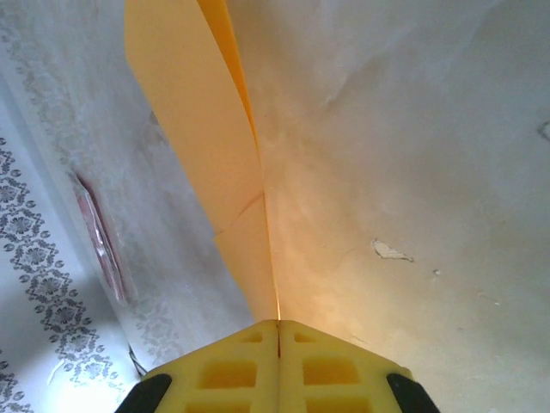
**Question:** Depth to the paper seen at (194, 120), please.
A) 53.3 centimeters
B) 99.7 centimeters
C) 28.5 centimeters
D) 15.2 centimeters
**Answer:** D

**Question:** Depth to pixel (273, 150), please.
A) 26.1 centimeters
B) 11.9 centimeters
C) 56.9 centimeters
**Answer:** B

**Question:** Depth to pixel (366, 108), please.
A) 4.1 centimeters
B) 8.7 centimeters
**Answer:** B

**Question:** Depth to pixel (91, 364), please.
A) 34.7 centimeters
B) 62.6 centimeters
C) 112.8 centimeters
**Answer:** B

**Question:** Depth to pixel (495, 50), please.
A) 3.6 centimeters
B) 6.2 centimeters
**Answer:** B

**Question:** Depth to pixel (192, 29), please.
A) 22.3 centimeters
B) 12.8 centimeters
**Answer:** B

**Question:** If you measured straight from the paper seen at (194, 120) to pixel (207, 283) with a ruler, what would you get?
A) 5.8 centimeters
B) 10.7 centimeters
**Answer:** B

